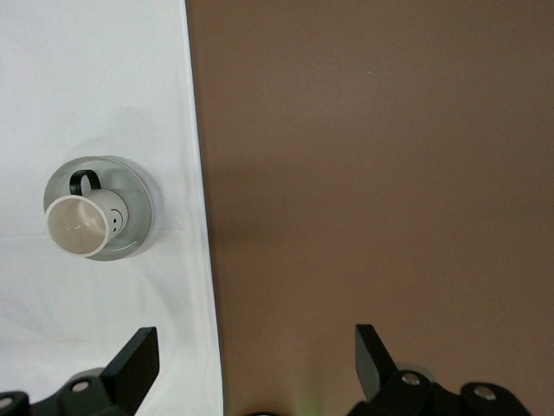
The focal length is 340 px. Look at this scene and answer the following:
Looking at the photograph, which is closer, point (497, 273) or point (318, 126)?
point (318, 126)

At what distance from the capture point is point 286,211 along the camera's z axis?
58.9cm

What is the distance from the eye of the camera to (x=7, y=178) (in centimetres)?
57.4

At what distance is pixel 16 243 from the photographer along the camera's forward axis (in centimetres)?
60.2

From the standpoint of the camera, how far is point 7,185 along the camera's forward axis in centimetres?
57.6

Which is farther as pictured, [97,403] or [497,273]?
[497,273]

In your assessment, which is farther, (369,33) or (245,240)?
(245,240)

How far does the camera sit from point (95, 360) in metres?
0.66

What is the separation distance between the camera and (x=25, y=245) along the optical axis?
0.60m

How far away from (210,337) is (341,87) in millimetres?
515

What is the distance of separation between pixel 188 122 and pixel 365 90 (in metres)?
0.29

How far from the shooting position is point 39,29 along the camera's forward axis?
516 mm

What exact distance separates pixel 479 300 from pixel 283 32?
0.60m

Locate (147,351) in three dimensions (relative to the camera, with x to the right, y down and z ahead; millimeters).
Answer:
(-54, 59, 137)

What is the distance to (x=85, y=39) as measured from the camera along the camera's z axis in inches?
20.46

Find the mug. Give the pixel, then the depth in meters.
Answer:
(80, 224), 0.582 meters

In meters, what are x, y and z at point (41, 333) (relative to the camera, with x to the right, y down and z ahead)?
(-0.463, 0.241, 0.646)

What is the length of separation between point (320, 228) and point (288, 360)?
280 mm
